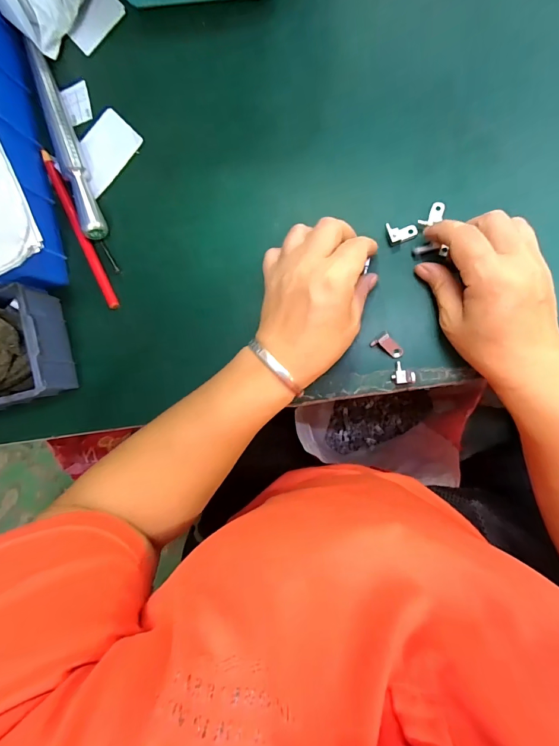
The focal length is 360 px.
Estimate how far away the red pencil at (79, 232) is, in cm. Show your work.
Edge pixels: (42, 149), (115, 309)
Real span across the view ≈ 16.5 cm
Apparent span = √((115 − 42)² + (309 − 149)²) = 176 px
Distance = focal length × real span ÷ apparent span = 360 × 16.5 ÷ 176 = 33.8 cm
